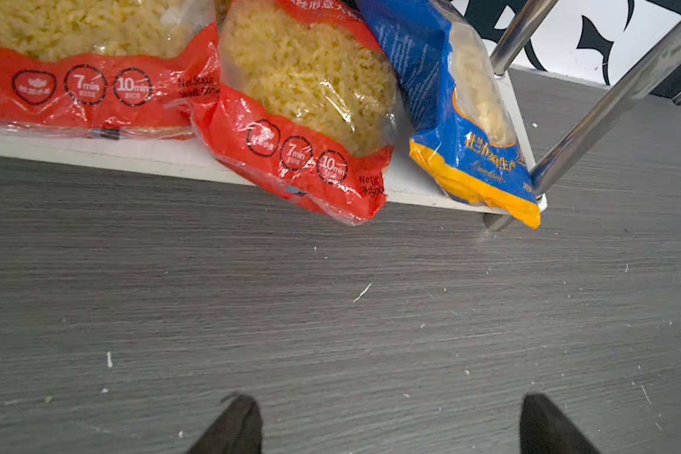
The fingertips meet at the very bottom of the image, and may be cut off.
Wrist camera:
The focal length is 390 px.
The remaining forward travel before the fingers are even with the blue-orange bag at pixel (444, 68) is 22.0 cm.
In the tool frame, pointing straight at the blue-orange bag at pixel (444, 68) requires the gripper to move up.
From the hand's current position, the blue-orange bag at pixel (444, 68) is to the right.
